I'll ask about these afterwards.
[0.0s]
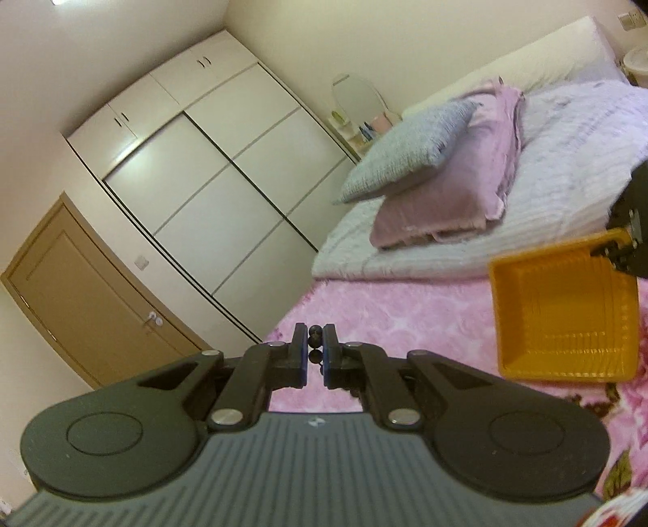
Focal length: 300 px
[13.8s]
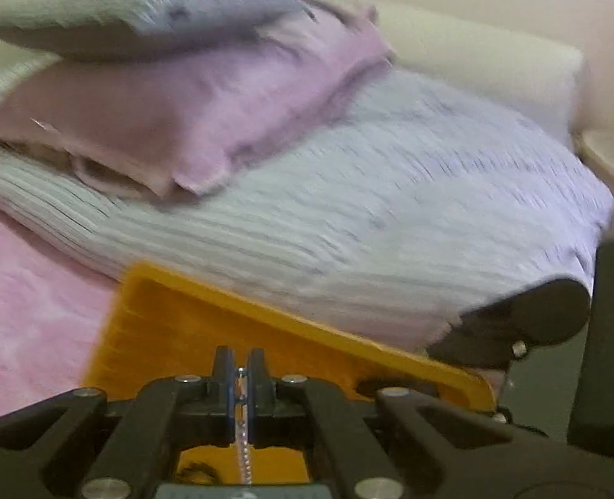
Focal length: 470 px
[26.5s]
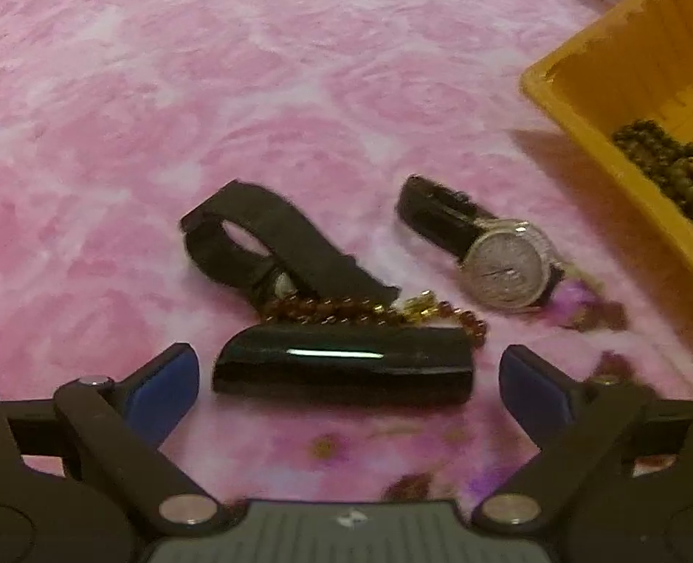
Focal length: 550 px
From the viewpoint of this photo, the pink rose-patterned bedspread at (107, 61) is 36 centimetres away.
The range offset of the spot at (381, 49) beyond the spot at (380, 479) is 25 centimetres.
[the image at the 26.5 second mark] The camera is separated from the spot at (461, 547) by 6 centimetres.
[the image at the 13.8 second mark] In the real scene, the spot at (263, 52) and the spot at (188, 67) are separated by 16 centimetres, point to point.
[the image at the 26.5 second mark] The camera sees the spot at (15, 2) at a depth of 47 centimetres.
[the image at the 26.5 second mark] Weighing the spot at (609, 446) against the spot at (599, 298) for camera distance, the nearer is the spot at (609, 446).
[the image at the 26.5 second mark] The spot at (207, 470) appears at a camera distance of 14 centimetres.
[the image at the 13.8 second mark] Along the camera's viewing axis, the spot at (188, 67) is 57 centimetres out.
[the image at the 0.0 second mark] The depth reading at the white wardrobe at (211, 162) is 223 centimetres.
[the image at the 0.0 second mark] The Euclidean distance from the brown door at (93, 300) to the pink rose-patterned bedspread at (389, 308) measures 205 centimetres.
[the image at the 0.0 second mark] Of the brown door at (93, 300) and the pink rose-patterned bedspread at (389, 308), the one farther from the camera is the brown door.
